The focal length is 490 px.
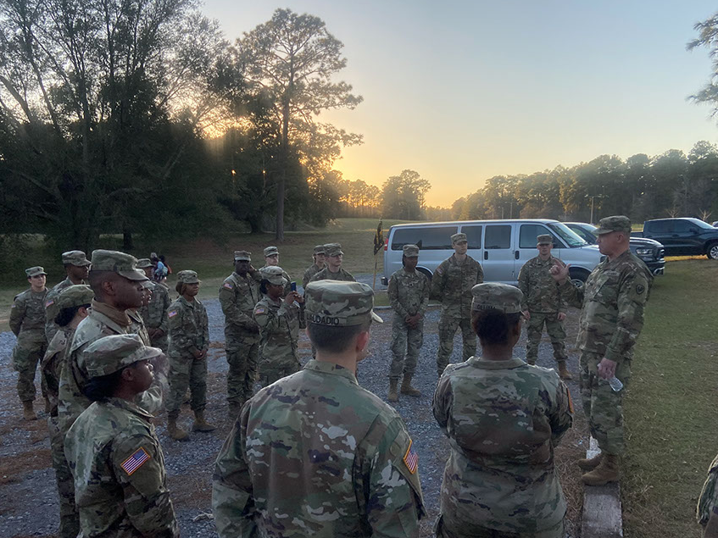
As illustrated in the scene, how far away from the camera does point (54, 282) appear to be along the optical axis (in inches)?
880

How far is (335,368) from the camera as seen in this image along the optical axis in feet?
5.66

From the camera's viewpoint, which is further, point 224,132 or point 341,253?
point 224,132

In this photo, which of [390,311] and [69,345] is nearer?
[69,345]

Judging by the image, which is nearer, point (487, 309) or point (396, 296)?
point (487, 309)

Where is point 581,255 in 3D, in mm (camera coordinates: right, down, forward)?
(5377, -324, 11545)

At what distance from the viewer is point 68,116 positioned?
25.9 metres

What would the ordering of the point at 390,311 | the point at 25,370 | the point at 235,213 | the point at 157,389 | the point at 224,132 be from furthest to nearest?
the point at 235,213
the point at 224,132
the point at 390,311
the point at 25,370
the point at 157,389

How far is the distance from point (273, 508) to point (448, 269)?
5891 millimetres

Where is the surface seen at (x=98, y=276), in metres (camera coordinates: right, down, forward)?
(-1.63, 0.05, 3.15)

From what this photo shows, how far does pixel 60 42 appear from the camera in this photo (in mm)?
24755

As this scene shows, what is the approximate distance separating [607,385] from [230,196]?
2924 centimetres

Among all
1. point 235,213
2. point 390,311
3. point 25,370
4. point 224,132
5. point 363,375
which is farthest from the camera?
point 235,213

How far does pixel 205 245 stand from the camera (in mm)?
35183

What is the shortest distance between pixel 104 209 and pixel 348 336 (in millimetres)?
26394

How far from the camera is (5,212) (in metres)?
23.8

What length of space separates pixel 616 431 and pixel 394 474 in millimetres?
3244

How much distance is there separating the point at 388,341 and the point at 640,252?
9008 mm

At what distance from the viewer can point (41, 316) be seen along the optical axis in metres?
6.65

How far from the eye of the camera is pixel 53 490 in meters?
4.59

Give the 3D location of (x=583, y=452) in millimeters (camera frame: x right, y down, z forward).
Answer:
(2268, 1848, 4783)

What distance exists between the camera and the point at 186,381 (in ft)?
19.2

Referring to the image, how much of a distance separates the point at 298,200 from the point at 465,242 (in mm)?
31253
